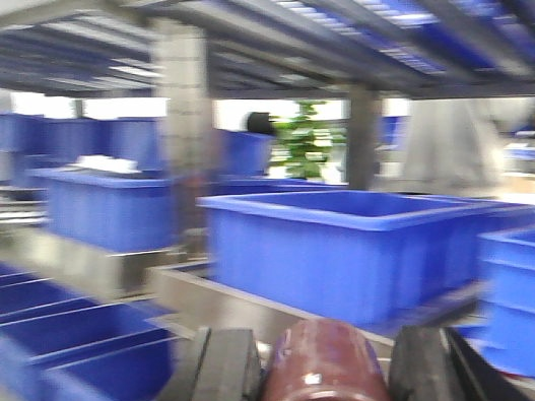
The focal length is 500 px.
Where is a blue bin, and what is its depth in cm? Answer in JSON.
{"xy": [357, 258], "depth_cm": 69.0}
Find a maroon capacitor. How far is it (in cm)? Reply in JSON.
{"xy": [323, 380], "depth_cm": 9.7}
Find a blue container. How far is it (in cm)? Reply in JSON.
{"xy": [42, 344], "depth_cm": 150.6}
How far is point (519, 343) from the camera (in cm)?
57.1
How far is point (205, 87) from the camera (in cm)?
99.5
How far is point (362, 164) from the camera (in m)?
1.47
